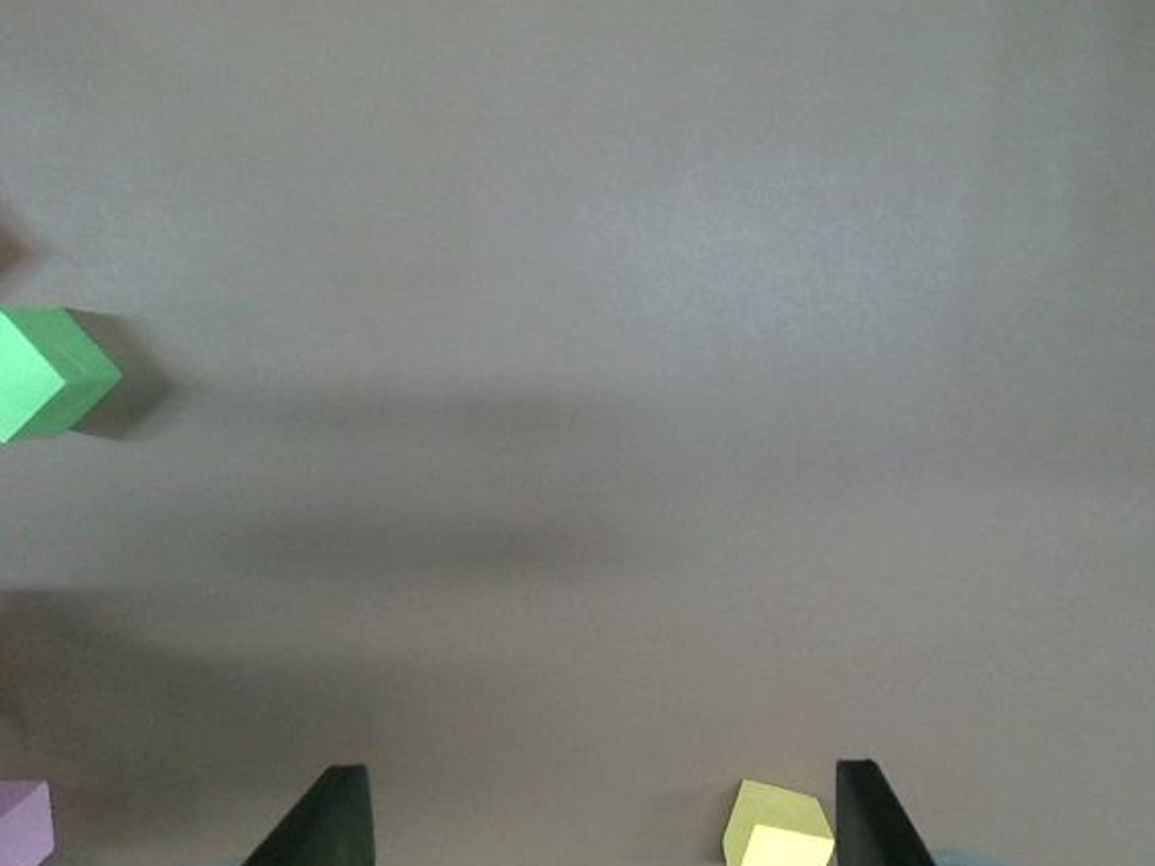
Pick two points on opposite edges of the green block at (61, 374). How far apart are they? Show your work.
Actual span ≈ 8.2 cm
Edge pixels: (61, 309), (61, 431)
Span in the image = 431 - 309 = 122 px
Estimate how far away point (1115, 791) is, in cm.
63.8
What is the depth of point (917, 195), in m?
0.537
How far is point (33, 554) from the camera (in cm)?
56.4
